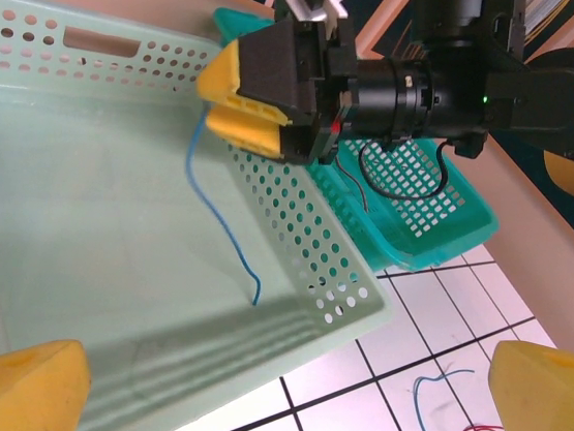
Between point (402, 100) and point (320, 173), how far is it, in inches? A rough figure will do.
Estimated: 4 inches.
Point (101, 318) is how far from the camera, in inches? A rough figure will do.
The depth is 11 inches.
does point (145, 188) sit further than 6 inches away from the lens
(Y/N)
Y.
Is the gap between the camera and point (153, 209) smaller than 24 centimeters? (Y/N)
N.
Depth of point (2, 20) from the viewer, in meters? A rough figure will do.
0.31 meters from the camera.
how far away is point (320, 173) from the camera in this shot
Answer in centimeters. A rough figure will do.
The depth is 36 centimeters.
